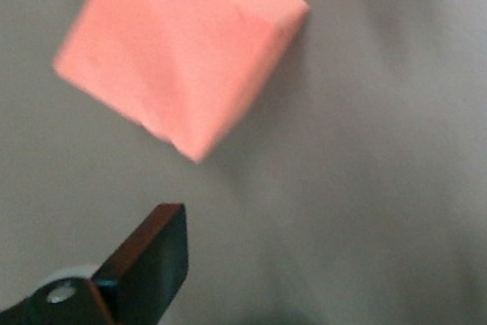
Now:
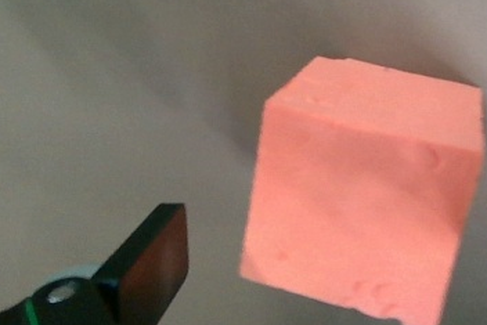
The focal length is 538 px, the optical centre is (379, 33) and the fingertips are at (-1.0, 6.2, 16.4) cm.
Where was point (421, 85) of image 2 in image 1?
out of view
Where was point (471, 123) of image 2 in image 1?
[281, 11]
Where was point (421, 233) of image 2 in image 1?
[213, 75]
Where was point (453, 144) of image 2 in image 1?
[257, 12]
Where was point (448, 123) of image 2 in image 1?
[263, 4]
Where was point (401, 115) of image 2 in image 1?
out of view
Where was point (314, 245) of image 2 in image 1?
[124, 61]
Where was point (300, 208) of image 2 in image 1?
[122, 28]
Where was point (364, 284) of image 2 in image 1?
[154, 104]
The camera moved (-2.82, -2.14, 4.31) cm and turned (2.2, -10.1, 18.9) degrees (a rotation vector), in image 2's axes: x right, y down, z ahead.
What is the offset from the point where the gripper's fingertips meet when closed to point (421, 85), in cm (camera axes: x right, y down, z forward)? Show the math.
In image 1: out of view, so can't triangulate
Estimated depth ≈ 18.9 cm
Right of the camera = (x − centre x) × depth ÷ focal length = (421 − 379) × 18.9 ÷ 538 = 1.5 cm
Down from the camera = (y − centre y) × depth ÷ focal length = (85 − 33) × 18.9 ÷ 538 = 1.8 cm
Offset = (right, down, depth) − fingertips = (1.5, 1.8, 18.9) − (-1.0, 6.2, 16.4) = (2.5, -4.4, 2.5) cm
Would closing now pinch that exact spot? no
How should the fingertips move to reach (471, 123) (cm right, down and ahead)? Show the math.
In image 1: (281, 11)
Lens distortion: small
With the camera's turn undone = (281, 11) rotated by (-2.2, 10.1, -18.9) degrees = (377, 49)
Disparity in x = 377 − 471 = -94 px
Pixels from centre = 377 − 379 = -2 px
Depth = (focal length × move right − pixels from centre × move ahead) ÷ disparity = (538 × (-2.82) − (-2) × 4.31) ÷ (-94) = (-1517.16 − (-8.62)) ÷ (-94) = -1508.54 ÷ (-94) = 16.0 cm
Right of the camera = (x − centre x) × depth ÷ focal length = (471 − 379) × 16.0 ÷ 538 = 2.7 cm
Down from the camera = (y − centre y) × depth ÷ focal length = (123 − 33) × 16.0 ÷ 538 = 2.7 cm
Offset = (right, down, depth) − fingertips = (2.7, 2.7, 16.0) − (-1.0, 6.2, 16.4) = (3.7, -3.5, -0.4) cm
Would closing now pinch that exact spot? no
